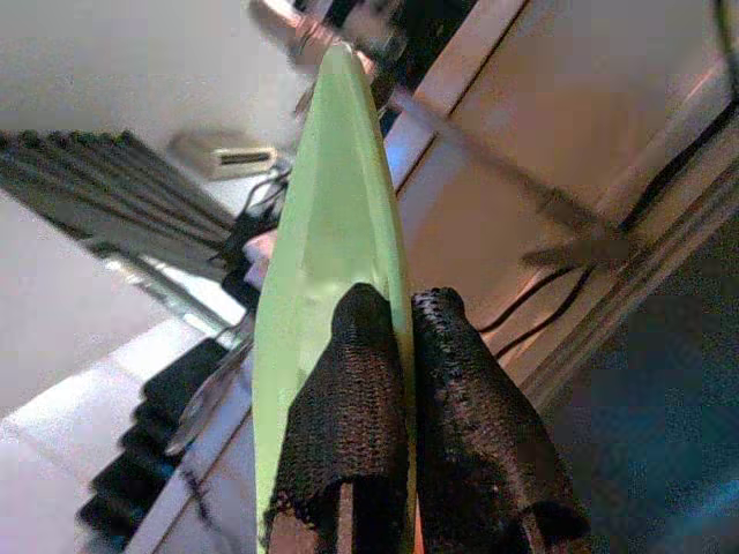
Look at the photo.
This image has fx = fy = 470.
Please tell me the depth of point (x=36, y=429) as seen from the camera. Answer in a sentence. Measured from the camera, point (x=36, y=429) is 35.6 inches away.
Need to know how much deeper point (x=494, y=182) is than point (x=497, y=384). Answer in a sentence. The range offset of point (x=494, y=182) beyond point (x=497, y=384) is 14.1 inches.
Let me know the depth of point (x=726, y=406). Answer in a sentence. In camera coordinates, point (x=726, y=406) has a depth of 13.3 inches.
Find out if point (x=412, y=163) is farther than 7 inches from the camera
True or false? true
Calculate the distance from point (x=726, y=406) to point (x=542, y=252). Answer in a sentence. The straight-line distance between point (x=726, y=406) and point (x=542, y=252) is 6.8 inches.
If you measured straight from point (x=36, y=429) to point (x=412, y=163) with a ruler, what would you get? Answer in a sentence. Going straight from point (x=36, y=429) to point (x=412, y=163) covers 36.5 inches.
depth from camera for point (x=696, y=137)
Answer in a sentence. In this image, the depth of point (x=696, y=137) is roughly 15.0 inches.
